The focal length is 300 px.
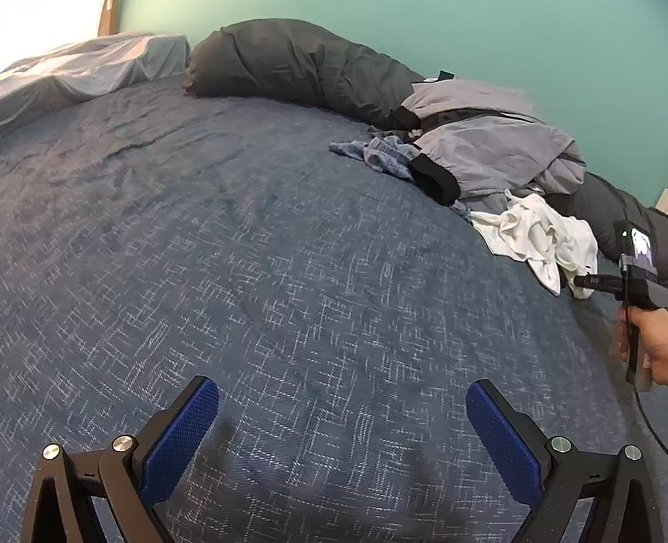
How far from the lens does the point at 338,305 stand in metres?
0.223

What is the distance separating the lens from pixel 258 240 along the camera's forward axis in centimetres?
25.3

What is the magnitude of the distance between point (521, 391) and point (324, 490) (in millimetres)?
183

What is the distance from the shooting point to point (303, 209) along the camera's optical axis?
1.016ft

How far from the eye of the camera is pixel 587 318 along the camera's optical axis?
33.7 cm

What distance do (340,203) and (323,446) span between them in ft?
0.848

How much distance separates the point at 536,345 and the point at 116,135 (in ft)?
2.108

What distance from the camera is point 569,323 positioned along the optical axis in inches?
12.14

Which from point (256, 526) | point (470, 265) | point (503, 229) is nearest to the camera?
point (256, 526)

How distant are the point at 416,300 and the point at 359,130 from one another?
488 millimetres

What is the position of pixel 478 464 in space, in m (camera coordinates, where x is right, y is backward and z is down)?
(0.094, -0.150, 0.125)

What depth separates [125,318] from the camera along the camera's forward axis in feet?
0.521

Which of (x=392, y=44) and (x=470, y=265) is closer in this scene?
(x=470, y=265)

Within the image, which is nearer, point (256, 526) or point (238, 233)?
point (256, 526)

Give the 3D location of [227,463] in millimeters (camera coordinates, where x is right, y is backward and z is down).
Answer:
(-54, -121, 95)

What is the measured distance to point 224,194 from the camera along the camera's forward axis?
11.58 inches

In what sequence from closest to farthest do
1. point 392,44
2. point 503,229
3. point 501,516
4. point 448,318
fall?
1. point 501,516
2. point 448,318
3. point 503,229
4. point 392,44

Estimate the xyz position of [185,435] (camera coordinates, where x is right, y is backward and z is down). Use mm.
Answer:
(-50, -80, 53)

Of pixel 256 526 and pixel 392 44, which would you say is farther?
pixel 392 44

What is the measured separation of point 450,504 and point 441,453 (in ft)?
0.115

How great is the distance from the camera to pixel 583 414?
0.196 meters

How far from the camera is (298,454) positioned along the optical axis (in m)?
0.136

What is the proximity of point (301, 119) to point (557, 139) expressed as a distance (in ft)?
1.970
